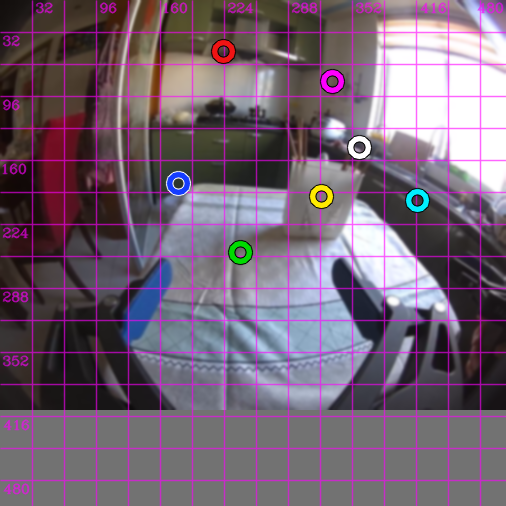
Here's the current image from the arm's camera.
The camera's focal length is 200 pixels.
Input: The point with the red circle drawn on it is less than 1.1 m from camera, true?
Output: no
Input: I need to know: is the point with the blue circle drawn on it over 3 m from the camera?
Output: no
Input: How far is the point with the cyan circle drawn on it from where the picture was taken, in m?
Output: Relative to the camera, the point with the cyan circle drawn on it sits at a depth of 0.68 m.
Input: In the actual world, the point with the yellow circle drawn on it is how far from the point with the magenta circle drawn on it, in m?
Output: The point with the yellow circle drawn on it and the point with the magenta circle drawn on it are 2.10 m apart.
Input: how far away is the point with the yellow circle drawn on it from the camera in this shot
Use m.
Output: The distance between the camera and the point with the yellow circle drawn on it comes out to 0.35 m.
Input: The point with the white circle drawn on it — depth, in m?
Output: From the viewpoint of this photo, the point with the white circle drawn on it is 1.40 m away.
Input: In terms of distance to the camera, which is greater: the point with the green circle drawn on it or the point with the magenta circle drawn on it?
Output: Of the two, the point with the green circle drawn on it and the point with the magenta circle drawn on it, the farther is the point with the magenta circle drawn on it.
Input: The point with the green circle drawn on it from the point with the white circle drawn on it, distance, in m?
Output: The Euclidean distance from the point with the green circle drawn on it to the point with the white circle drawn on it measures 1.53 m.
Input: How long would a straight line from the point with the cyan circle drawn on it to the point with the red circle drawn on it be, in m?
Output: The distance separating the point with the cyan circle drawn on it and the point with the red circle drawn on it is roughly 2.06 m.
